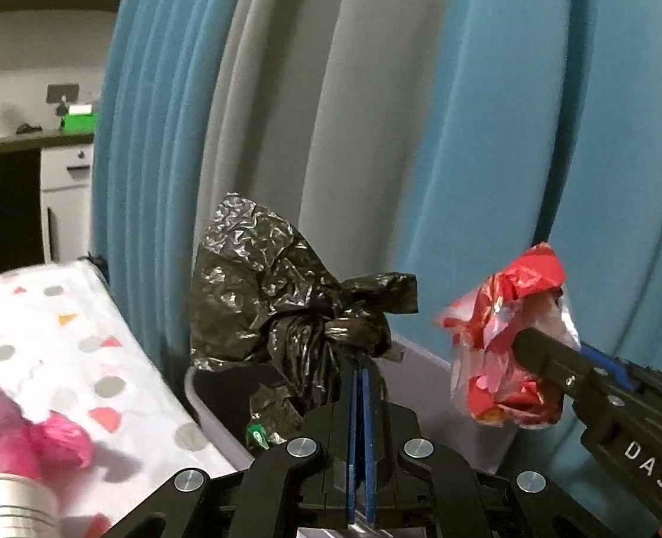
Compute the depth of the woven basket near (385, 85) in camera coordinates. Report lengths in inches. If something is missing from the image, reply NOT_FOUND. NOT_FOUND
What is the direct line distance between point (244, 496) and the wrapper near (506, 350)? Report lengths in inches. If something is missing from the image, reply NOT_FOUND. 5.1
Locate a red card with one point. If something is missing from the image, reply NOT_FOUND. NOT_FOUND
